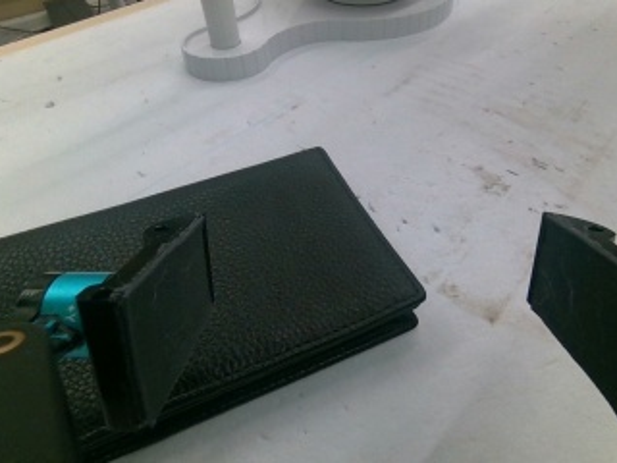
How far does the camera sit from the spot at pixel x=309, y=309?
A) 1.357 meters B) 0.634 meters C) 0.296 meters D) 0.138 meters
D

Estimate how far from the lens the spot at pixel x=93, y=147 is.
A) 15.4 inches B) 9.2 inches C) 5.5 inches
B

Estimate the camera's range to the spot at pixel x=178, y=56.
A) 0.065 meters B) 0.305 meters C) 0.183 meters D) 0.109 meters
B

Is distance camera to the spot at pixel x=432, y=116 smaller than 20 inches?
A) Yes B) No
A

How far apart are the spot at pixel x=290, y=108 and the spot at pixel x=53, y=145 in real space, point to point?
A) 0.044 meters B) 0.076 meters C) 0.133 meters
C

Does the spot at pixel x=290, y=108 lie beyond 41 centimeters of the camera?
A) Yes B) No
B

